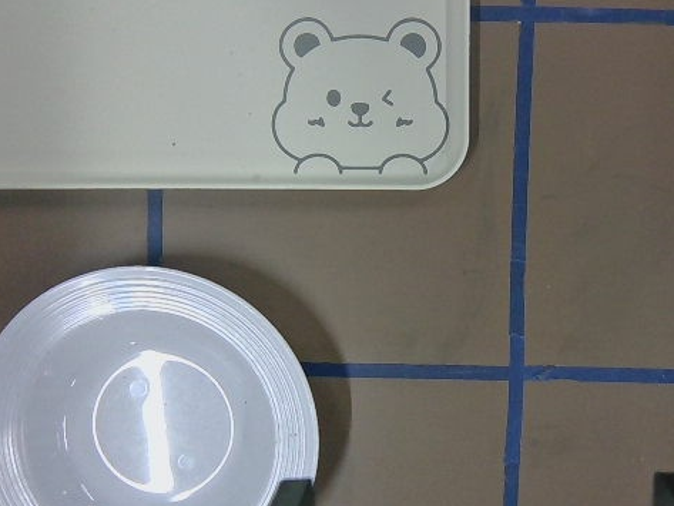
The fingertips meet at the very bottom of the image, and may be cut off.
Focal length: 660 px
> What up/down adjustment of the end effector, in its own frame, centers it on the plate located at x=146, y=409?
down: 2.9 inches
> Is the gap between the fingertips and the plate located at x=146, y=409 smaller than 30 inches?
yes
